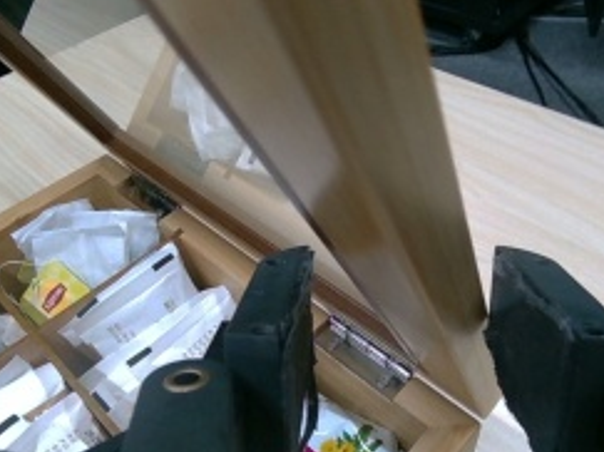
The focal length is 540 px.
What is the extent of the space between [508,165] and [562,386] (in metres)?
0.324

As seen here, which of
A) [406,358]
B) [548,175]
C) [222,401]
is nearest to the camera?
[222,401]

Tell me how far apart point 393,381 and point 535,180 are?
0.749 feet

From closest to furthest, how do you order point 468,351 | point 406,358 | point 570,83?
1. point 468,351
2. point 406,358
3. point 570,83

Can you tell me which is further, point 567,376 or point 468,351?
point 468,351

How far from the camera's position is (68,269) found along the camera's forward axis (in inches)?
9.84

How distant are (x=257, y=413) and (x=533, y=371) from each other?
0.136ft

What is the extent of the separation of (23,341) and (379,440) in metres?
0.139

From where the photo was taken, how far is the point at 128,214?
258 millimetres

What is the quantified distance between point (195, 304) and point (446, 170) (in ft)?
0.587

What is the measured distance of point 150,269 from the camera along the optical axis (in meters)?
0.234

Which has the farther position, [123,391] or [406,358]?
[123,391]

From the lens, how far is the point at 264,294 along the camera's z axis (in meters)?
0.082

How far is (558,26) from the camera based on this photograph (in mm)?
1808

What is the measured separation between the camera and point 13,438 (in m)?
0.198

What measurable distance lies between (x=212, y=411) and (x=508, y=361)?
0.171 feet

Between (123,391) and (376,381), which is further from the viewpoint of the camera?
(123,391)

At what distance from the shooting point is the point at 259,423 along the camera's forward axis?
72 millimetres

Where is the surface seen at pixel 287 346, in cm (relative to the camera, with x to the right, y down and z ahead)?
(-0.2, 1.6, 7.2)

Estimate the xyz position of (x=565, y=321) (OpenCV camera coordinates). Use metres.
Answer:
(0.036, 0.013, 0.069)

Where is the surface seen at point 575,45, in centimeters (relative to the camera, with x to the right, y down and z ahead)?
(89.2, -58.8, 170.4)

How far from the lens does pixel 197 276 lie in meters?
0.247

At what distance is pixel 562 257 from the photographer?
0.994 feet
